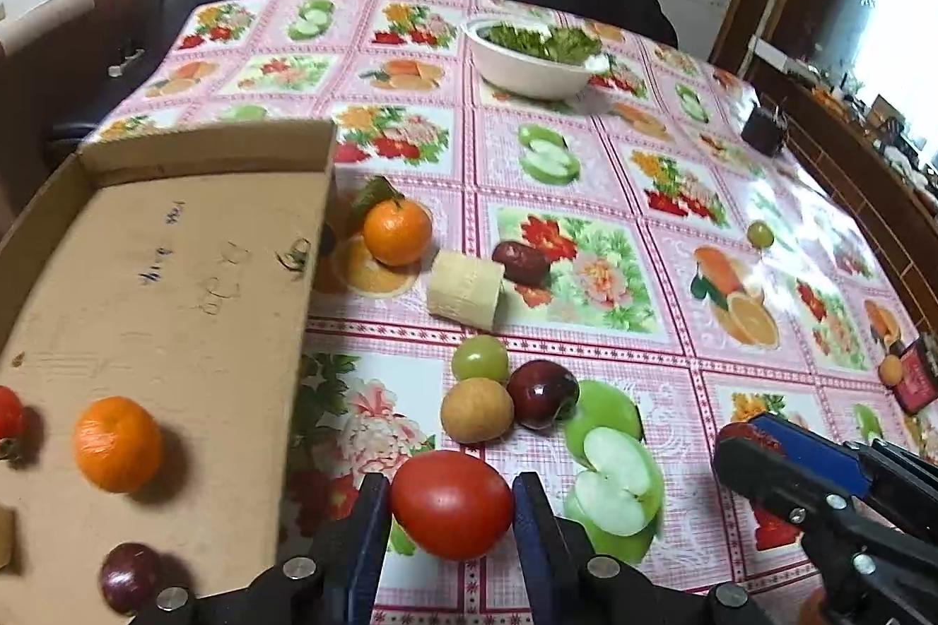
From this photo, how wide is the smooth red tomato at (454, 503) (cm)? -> ~3.3 cm.
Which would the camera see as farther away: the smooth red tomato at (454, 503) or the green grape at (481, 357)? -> The green grape.
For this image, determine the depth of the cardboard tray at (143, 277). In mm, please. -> ~186 mm.
